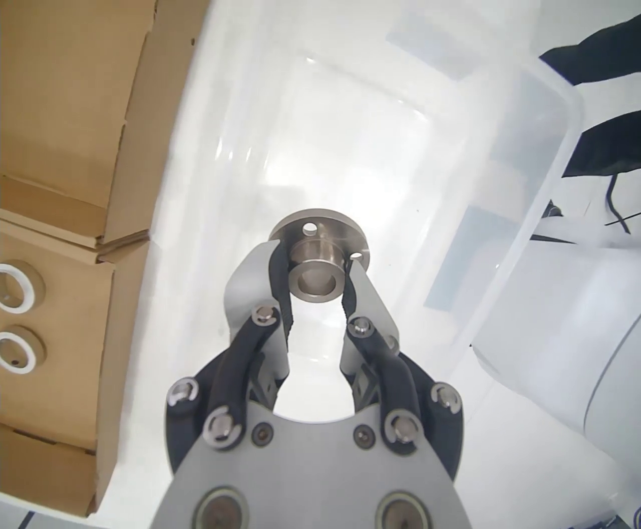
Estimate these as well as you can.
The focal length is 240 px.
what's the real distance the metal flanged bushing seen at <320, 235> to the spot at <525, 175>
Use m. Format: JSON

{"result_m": 0.262}

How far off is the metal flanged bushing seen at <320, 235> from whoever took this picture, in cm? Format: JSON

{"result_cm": 12.3}

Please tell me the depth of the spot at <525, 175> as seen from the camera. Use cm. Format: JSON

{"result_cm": 23.9}

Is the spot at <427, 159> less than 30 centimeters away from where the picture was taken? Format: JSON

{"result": true}

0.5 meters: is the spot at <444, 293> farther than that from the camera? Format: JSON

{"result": false}

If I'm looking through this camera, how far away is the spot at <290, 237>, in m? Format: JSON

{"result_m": 0.124}

